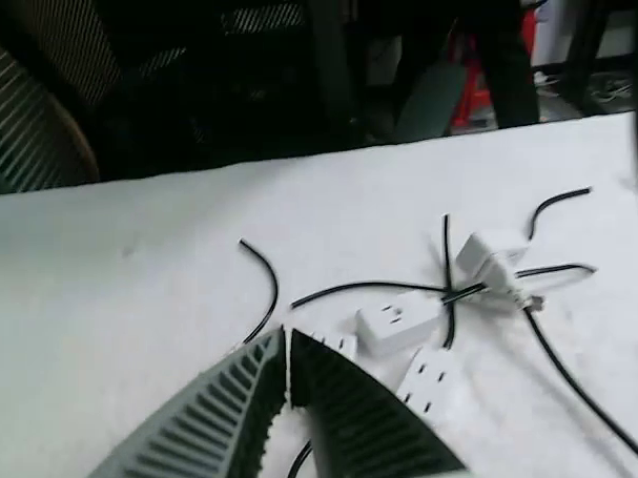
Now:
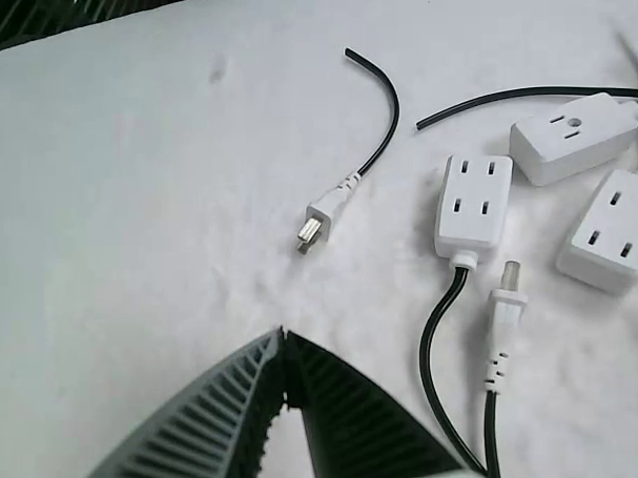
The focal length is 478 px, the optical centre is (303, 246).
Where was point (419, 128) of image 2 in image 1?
[294, 307]
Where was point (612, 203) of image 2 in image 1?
[419, 372]
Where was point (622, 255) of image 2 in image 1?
[425, 411]
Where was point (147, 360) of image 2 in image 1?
out of view
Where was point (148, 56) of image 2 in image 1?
[69, 231]
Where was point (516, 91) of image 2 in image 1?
[361, 283]
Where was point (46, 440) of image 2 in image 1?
out of view
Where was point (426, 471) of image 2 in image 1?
on the gripper
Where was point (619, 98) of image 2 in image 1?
[428, 293]
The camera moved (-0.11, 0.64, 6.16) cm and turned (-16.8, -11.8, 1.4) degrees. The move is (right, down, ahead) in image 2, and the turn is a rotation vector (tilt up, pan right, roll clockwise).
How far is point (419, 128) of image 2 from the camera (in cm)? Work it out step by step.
Match in image 1: (294, 307)
Lens distortion: small
With the camera's turn undone = (294, 307) rotated by (16.8, 11.8, -1.4) degrees = (394, 164)
Disparity in y = 164 − 128 = 36 px
Pixels from centre = 164 − 246 = -82 px
Depth = (focal length × move down − pixels from centre × move ahead) ÷ disparity = (478 × 0.64 − (-82) × 6.16) ÷ 36 = (305.92 − (-505.12)) ÷ 36 = 811.04 ÷ 36 = 22.5 cm
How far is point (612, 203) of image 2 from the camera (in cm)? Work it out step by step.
Match in image 1: (419, 372)
Lens distortion: small
With the camera's turn undone = (419, 372) rotated by (16.8, 11.8, -1.4) degrees = (527, 228)
Disparity in x = 527 − 612 = -85 px
Pixels from centre = 527 − 303 = 224 px
Depth = (focal length × move right − pixels from centre × move ahead) ÷ disparity = (478 × (-0.11) − 224 × 6.16) ÷ (-85) = (-52.58 − 1379.84) ÷ (-85) = -1432.42 ÷ (-85) = 16.9 cm
